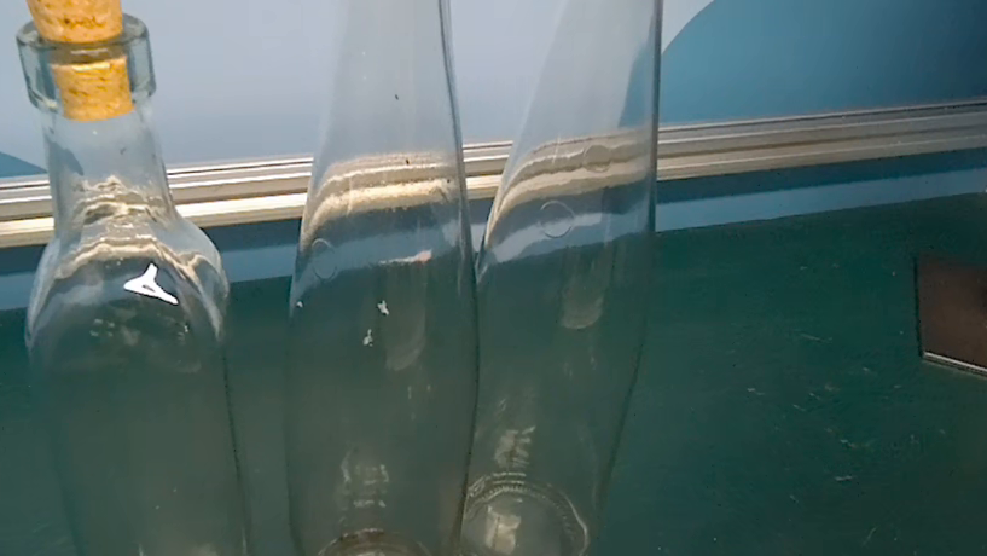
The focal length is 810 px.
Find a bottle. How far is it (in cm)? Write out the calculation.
Position in the image: (131, 291)
Edge pixels: (28, 351), (225, 335)
Apparent size = sqrt((225 - 28)**2 + (351 - 335)**2) = 198 px
True size ~ 5.1 cm
Depth = focal length * true size / apparent size = 810 * 5.1 / 198 = 20.9 cm
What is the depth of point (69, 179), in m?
0.204
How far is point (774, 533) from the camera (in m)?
0.419
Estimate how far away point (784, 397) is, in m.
0.503
